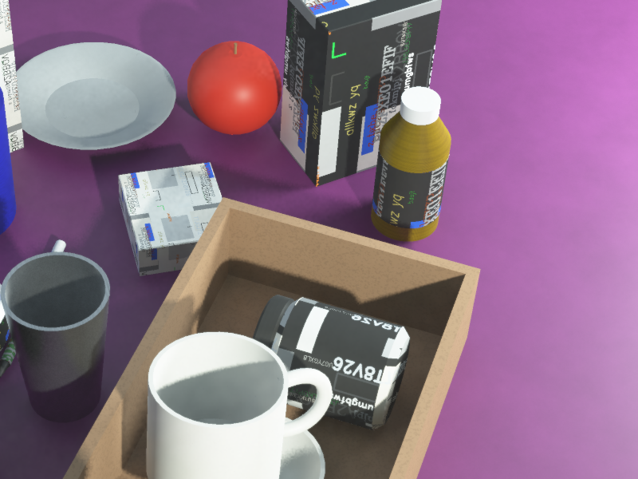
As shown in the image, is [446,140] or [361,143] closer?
[446,140]

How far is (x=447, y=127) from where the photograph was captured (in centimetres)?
131.0

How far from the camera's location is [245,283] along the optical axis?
1159mm

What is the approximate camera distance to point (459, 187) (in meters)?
1.256

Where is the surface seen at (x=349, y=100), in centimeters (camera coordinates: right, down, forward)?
(2.5, -11.1, 119.4)

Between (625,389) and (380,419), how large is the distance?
7.95 inches

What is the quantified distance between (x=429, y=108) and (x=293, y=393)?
24.9 cm

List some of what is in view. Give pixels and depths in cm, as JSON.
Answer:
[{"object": "bottle", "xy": [411, 168], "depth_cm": 115.0}, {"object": "cup", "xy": [63, 351], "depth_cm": 99.1}]

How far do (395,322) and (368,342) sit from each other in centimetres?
11.8

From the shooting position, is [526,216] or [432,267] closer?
[432,267]

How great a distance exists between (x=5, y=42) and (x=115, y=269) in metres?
0.199

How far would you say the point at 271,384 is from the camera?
38.64 inches

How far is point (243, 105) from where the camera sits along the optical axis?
4.060 feet

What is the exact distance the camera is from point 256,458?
3.088 feet

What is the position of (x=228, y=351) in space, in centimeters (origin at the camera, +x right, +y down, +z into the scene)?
(-6.0, 7.4, 98.8)

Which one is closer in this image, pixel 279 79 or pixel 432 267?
pixel 432 267

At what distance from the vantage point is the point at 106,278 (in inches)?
39.67

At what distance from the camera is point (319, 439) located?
1056mm
